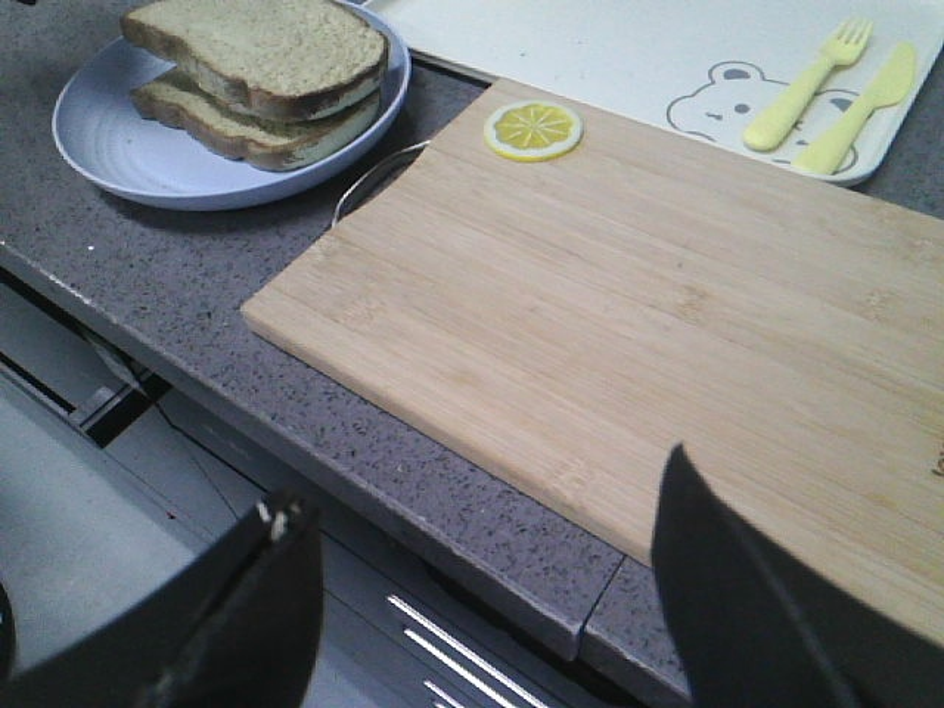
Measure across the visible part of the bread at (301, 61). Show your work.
True size ≈ 12.9 cm
Edge pixels: (171, 61), (385, 61)
Size in the image = 385 - 171 = 214 px
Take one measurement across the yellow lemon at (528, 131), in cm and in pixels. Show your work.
True size ≈ 5.8 cm
Edge pixels: (484, 131), (581, 131)
Size in the image = 581 - 484 = 97 px
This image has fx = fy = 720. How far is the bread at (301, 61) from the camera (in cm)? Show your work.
Depth = focal length · true size / size in the image = 720 · 12.9 / 214 = 43.4 cm
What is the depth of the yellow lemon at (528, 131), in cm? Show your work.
Depth = focal length · true size / size in the image = 720 · 5.8 / 97 = 43.1 cm
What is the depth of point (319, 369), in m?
0.351
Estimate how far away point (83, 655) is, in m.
0.071
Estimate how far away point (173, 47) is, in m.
0.440
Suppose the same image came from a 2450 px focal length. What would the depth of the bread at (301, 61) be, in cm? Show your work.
Depth = focal length · true size / size in the image = 2450 · 12.9 / 214 = 147.7 cm
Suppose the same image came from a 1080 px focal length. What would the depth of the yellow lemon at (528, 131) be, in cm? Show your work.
Depth = focal length · true size / size in the image = 1080 · 5.8 / 97 = 64.6 cm
